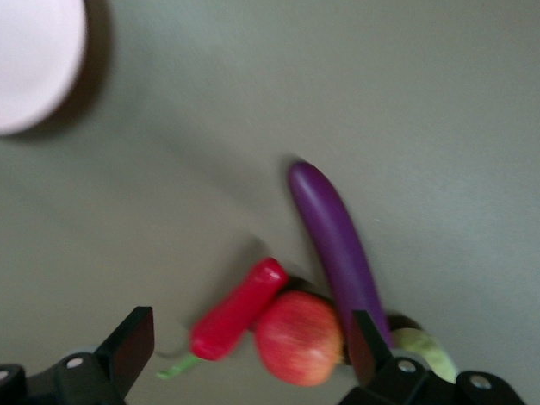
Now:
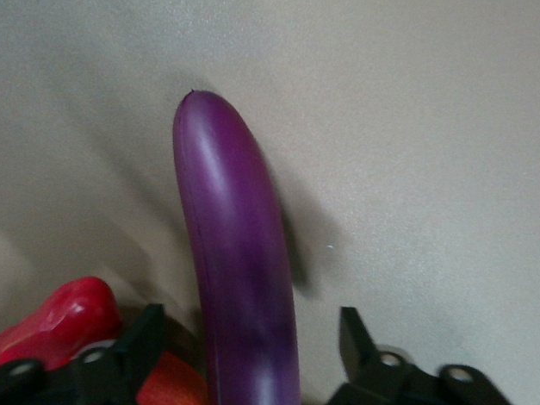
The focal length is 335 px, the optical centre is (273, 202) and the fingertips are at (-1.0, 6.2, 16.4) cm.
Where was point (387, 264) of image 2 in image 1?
[411, 222]
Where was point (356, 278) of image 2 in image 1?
[396, 234]
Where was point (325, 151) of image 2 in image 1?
[361, 171]
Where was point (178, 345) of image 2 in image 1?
[307, 292]
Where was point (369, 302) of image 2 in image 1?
[405, 245]
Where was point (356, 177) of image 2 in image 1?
[380, 180]
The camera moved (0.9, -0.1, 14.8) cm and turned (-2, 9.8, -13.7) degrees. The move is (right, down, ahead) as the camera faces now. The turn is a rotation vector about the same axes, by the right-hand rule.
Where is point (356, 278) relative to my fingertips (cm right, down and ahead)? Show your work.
In image 1: (396, 234)
Lens distortion: small
Without the rotation = (396, 234) rotated by (2, -9.8, 13.7) degrees = (325, 241)
Disparity in y = 241 - 278 = -37 px
Pixels from centre = 241 - 202 = 39 px
Depth = (focal length * move down - pixels from centre * move ahead) / disparity = (335 * (-0.1) - 39 * 14.8) / (-37) = (-33.5 - 577.2) / (-37) = -610.7 / (-37) = 16.5 cm
Right of the camera = (x - centre x) * depth / focal length = (356 - 273) * 16.5 / 335 = 4.1 cm
Down from the camera = (y - centre y) * depth / focal length = (278 - 202) * 16.5 / 335 = 3.7 cm
From the fingertips = (right, down, depth) - fingertips = (4.1, 3.7, 16.5) - (-1.0, 6.2, 16.4) = (5.1, -2.5, 0.1) cm
Between the fingers? no
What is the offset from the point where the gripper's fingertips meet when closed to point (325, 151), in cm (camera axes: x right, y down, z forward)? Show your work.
In image 1: (361, 171)
Lens distortion: small
Without the rotation = (361, 171) rotated by (2, -9.8, 13.7) degrees = (309, 175)
Disparity in y = 175 - 151 = 24 px
Pixels from centre = 175 - 202 = -27 px
Depth = (focal length * move down - pixels from centre * move ahead) / disparity = (335 * (-0.1) - (-27) * 14.8) / 24 = (-33.5 - (-399.6)) / 24 = 366.1 / 24 = 15.3 cm
Right of the camera = (x - centre x) * depth / focal length = (325 - 273) * 15.3 / 335 = 2.4 cm
Down from the camera = (y - centre y) * depth / focal length = (151 - 202) * 15.3 / 335 = -2.3 cm
From the fingertips = (right, down, depth) - fingertips = (2.4, -2.3, 15.3) - (-1.0, 6.2, 16.4) = (3.4, -8.5, -1.1) cm
Between the fingers? no
